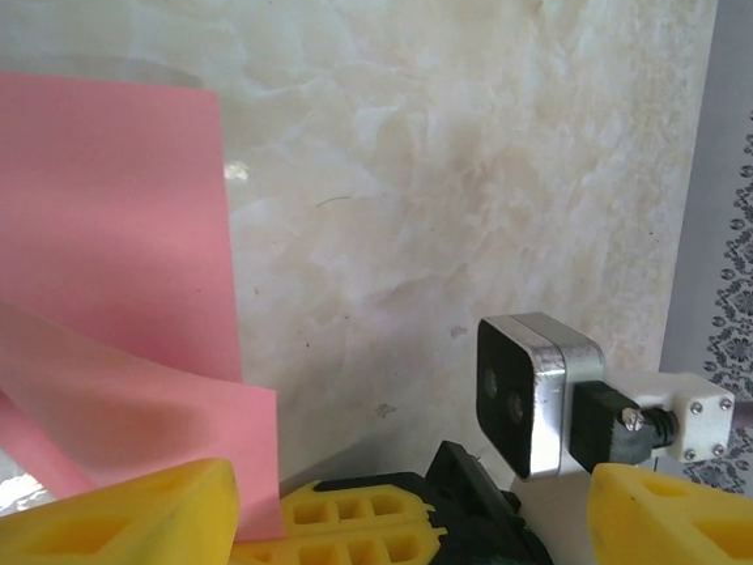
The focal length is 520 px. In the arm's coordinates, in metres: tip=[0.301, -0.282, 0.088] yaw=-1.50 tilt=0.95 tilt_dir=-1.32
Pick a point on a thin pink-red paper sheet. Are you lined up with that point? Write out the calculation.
Thin pink-red paper sheet: pixel (83, 402)
Going straight down, the gripper lands at: (192, 378)
Offset right in the picture ≈ -0.026 m
Offset up in the picture ≈ 0.004 m
Picture right, in the arm's axes = (cos(yaw), sin(yaw)) = (cos(-1.50), sin(-1.50)) = (0.071, -0.997)
Picture up, in the arm's axes = (-sin(yaw), cos(yaw)) = (0.997, 0.071)
Move = offset right * picture right + offset up * picture up = -0.026 * (0.071, -0.997) + 0.004 * (0.997, 0.071) = (0.002, 0.026) m
New position = tip + move = (0.301, -0.282) + (0.002, 0.026) = (0.303, -0.256) m
Distance to move = sqrt(0.002^2 + 0.026^2) = 0.026 m
Lined up (within 0.02 m)? 0.026 >= 0.02, so no
